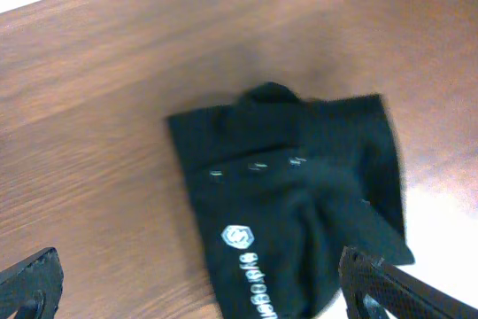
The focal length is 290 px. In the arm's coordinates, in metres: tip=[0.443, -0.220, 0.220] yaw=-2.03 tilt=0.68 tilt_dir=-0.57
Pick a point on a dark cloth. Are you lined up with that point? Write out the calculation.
Dark cloth: pixel (289, 162)
Where the gripper would land, going straight down: (182, 235)
Error right in the image ≈ 0.100 m
Error up in the image ≈ 0.071 m
Image right, in the arm's axes = (cos(yaw), sin(yaw)) = (cos(-2.03), sin(-2.03)) = (-0.443, -0.896)
Image up, in the arm's axes = (-sin(yaw), cos(yaw)) = (0.896, -0.443)
Move = error right · image right + error up · image up = 0.100 · (-0.443, -0.896) + 0.071 · (0.896, -0.443) = (0.019, -0.121) m
Goal = tip + move = (0.443, -0.220) + (0.019, -0.121) = (0.462, -0.341) m
Length of the move = √(0.019² + (-0.121)²) = 0.122 m
Lined up (within 0.02 m)? 0.122 ≥ 0.02, so no
